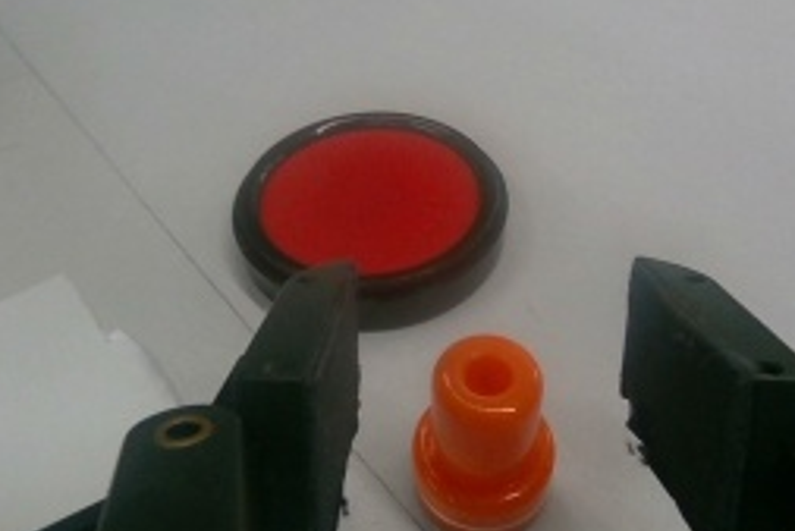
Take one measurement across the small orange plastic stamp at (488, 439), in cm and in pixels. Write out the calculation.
Actual size ≈ 2.5 cm
Edge pixels: (413, 439), (551, 439)
Apparent size = 551 − 413 = 138 px
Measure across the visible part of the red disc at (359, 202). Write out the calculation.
Actual size ≈ 5.4 cm
Edge pixels: (262, 202), (479, 202)
Apparent size = 479 − 262 = 217 px
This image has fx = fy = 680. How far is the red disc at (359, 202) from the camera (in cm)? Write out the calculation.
Depth = focal length × actual size / apparent size = 680 × 5.4 / 217 = 16.9 cm
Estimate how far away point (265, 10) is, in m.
0.262
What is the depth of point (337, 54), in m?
0.241
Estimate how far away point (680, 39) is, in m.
0.240
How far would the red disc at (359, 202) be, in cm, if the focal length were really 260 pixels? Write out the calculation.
Depth = focal length × actual size / apparent size = 260 × 5.4 / 217 = 6.5 cm
